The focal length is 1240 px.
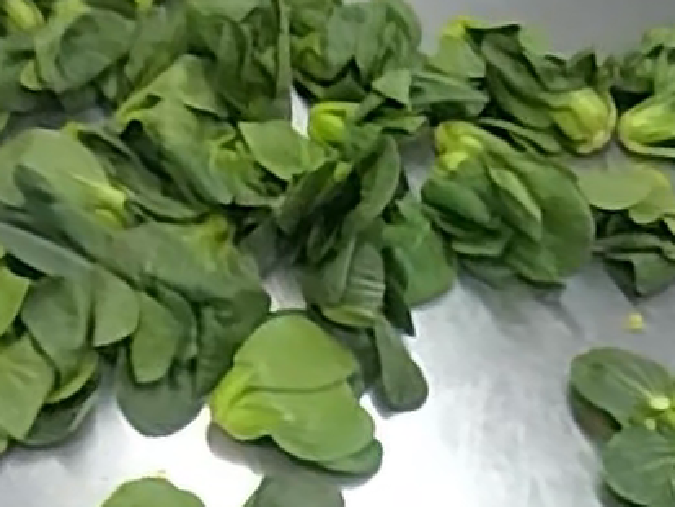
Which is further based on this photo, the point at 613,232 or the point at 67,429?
the point at 613,232

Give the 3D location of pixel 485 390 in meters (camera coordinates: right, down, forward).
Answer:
(0.086, 0.080, 0.727)

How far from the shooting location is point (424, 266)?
77.1 centimetres

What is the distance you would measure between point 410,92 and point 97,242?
0.23m

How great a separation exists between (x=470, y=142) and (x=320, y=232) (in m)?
0.14

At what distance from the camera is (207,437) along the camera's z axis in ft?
2.26

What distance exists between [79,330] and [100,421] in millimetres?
54

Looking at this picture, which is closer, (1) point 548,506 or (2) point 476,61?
(1) point 548,506

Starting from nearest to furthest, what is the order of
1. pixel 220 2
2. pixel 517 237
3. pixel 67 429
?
1. pixel 67 429
2. pixel 517 237
3. pixel 220 2

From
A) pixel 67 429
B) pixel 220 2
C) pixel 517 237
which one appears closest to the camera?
pixel 67 429

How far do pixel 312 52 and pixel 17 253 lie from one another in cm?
26.3

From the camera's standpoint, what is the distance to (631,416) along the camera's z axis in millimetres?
689

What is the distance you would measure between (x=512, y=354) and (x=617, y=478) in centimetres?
10.1

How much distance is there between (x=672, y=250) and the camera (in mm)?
776

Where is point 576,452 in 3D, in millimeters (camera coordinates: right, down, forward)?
(135, 112, 705)

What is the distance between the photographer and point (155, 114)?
0.79 metres

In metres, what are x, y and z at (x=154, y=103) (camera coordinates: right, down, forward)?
(-0.118, -0.097, 0.792)

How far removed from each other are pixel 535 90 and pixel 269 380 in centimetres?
30.2

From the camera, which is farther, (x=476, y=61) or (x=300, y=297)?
(x=476, y=61)

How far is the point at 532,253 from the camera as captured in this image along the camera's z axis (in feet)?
2.50

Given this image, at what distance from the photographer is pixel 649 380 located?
0.70 metres

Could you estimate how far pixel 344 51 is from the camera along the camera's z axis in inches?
32.69

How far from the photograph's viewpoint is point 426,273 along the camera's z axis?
2.525 feet
